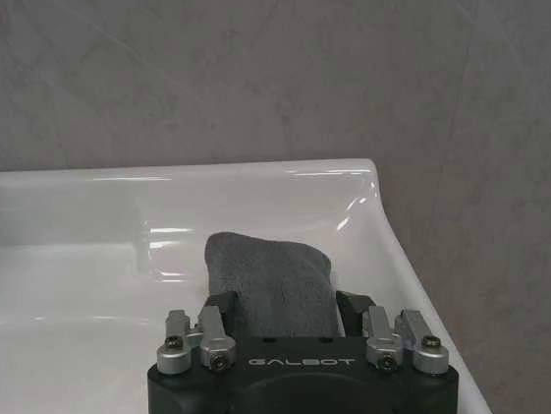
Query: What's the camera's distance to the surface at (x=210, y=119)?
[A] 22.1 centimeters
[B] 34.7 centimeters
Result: B
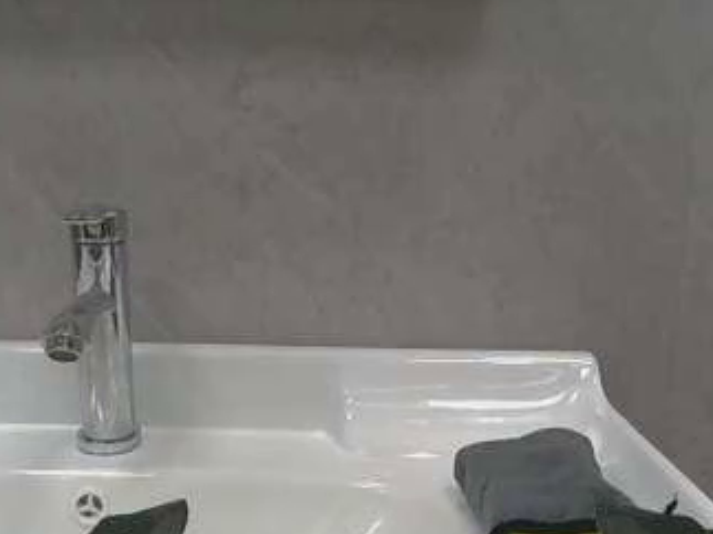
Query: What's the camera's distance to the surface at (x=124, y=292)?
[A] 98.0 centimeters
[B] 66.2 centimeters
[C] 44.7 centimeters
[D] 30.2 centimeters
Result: B
